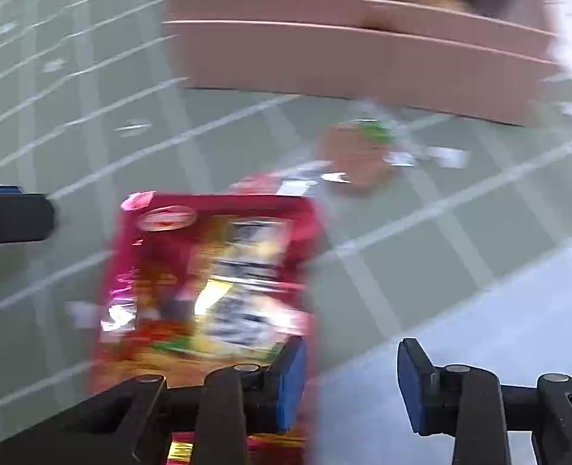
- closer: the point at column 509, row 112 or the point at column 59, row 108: the point at column 509, row 112
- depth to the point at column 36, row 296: 205 mm
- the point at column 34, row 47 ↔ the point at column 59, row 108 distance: 92 mm
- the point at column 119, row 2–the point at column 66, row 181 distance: 171 mm
